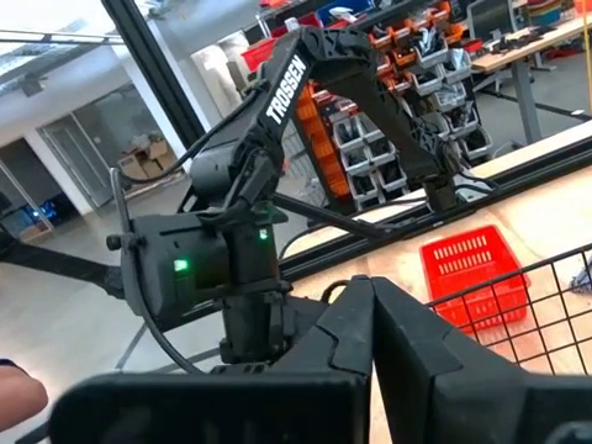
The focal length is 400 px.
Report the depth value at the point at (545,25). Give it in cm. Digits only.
224.1
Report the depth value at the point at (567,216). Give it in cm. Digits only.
57.9
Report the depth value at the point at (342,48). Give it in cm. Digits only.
47.6
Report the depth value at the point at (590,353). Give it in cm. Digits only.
37.9
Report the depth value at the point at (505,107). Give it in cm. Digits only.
344.1
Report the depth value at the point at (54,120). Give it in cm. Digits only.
513.5
